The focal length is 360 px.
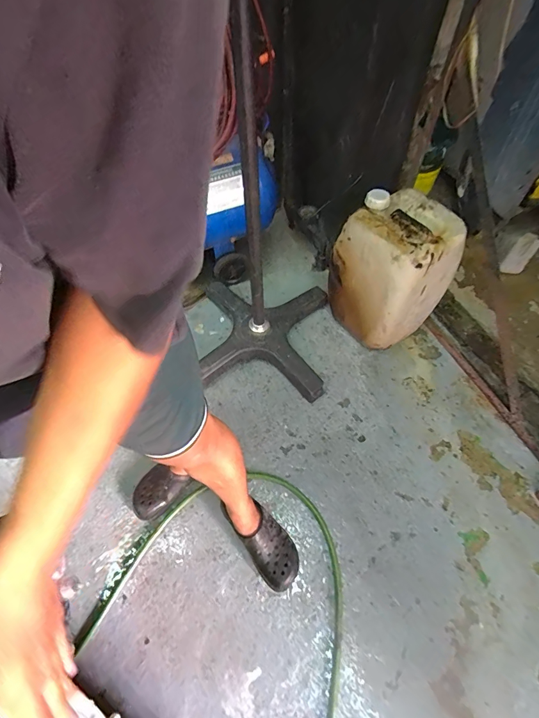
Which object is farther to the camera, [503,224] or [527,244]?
[503,224]

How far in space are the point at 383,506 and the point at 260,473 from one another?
0.366m

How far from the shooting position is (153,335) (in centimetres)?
24.8

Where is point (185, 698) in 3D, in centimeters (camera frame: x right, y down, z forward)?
(-19.1, 77.8, 83.4)

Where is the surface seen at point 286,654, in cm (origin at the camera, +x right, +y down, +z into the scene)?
(4.1, 70.7, 87.2)

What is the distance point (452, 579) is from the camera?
37.76 inches

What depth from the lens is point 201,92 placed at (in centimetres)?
14.4

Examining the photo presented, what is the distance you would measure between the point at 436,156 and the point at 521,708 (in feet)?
5.780

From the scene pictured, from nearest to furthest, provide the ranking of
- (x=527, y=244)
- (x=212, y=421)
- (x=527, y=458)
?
(x=212, y=421), (x=527, y=458), (x=527, y=244)

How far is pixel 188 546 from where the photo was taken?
99.1 centimetres

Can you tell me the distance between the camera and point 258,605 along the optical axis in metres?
0.922

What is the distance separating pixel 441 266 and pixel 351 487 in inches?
26.89

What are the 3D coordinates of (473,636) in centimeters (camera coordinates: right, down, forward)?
(50.7, 69.0, 90.5)

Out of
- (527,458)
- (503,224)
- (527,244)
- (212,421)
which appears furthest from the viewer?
(503,224)

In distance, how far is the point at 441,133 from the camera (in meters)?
1.478

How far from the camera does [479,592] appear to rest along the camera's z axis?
3.107 feet

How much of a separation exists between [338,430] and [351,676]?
1.977 feet

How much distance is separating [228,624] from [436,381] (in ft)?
3.121

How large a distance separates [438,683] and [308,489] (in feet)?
1.703

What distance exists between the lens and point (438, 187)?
195.5 cm

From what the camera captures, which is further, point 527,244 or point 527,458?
point 527,244

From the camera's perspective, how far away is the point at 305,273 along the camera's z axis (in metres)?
1.543

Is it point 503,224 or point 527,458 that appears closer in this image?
point 527,458
